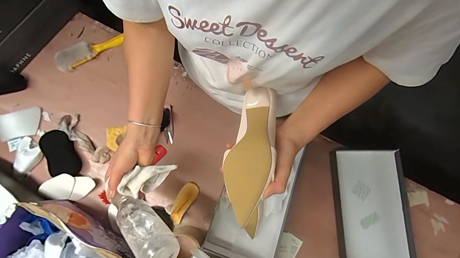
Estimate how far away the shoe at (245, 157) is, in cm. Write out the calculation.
Opposite edges: (246, 92), (246, 226)
True size across the line of sight ≈ 20.6 cm
Size in the image = 226 - 92 = 134 px
Focal length ≈ 240 px
Depth = focal length · true size / size in the image = 240 · 20.6 / 134 = 36.9 cm
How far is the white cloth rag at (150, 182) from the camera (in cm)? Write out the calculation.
Opposite edges: (117, 190), (177, 165)
True size across the line of sight ≈ 11.9 cm
Size in the image = √((177 - 117)² + (190 - 165)²) = 65 px
Depth = focal length · true size / size in the image = 240 · 11.9 / 65 = 43.9 cm
